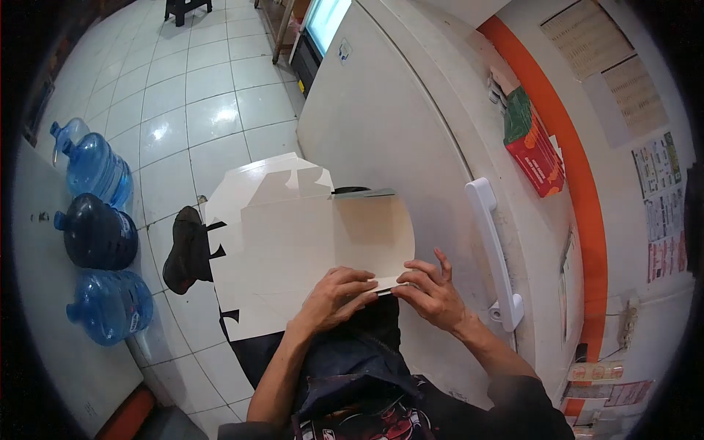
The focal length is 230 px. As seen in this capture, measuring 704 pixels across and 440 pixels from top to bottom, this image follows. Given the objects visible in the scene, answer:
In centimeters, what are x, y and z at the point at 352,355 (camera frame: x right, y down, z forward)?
(-0.9, 24.0, 34.8)

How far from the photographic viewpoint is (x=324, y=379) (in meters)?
0.250

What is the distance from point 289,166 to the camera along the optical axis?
40.3 centimetres

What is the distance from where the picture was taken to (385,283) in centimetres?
38.9

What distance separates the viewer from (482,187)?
318 millimetres

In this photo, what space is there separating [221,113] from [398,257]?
111.4 centimetres

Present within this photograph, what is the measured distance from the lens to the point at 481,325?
0.317 meters

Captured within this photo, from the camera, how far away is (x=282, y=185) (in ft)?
1.308

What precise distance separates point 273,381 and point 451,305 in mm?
311

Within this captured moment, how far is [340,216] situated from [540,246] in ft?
1.357

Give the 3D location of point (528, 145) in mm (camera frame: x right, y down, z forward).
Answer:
(314, -138, 309)

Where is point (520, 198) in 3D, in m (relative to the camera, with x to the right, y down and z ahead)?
(0.298, -0.040, 0.333)

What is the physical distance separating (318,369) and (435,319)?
0.715ft

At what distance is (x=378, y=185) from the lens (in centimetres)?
58.0

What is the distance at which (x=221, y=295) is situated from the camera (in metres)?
0.369

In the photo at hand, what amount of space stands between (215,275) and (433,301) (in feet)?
1.316

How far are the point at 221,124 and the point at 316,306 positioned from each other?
1047mm

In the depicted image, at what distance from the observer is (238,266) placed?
15.07 inches
